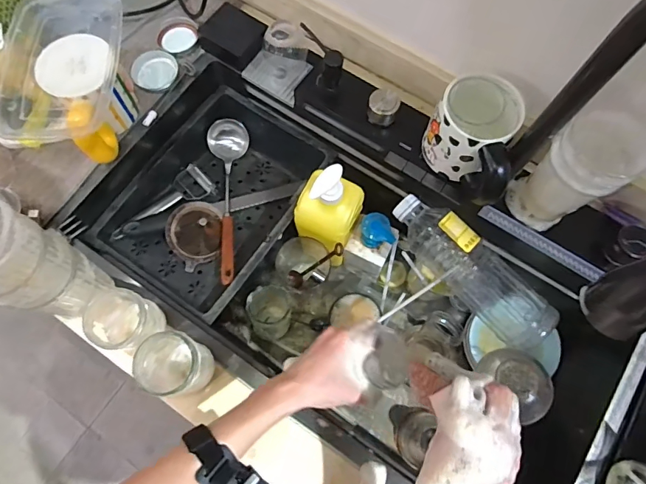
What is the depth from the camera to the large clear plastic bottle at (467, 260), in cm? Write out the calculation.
Opposite edges: (400, 201), (543, 339)
True span across the line of sight ~ 27.5 cm
Span in the image = sqrt((543 - 400)**2 + (339 - 201)**2) = 199 px
Focal length ~ 430 px
Distance from the camera = focal length * true span / span in the image = 430 * 27.5 / 199 = 59.4 cm
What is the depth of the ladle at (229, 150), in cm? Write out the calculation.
Opposite edges: (227, 118), (227, 286)
True span across the line of sight ~ 27.8 cm
Span in the image = 286 - 118 = 168 px
Distance from the camera = focal length * true span / span in the image = 430 * 27.8 / 168 = 71.2 cm
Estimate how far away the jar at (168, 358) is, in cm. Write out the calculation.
Opposite edges: (132, 362), (214, 362)
True span across the line of sight ~ 9.4 cm
Span in the image = 214 - 132 = 82 px
Distance from the camera = focal length * true span / span in the image = 430 * 9.4 / 82 = 49.3 cm
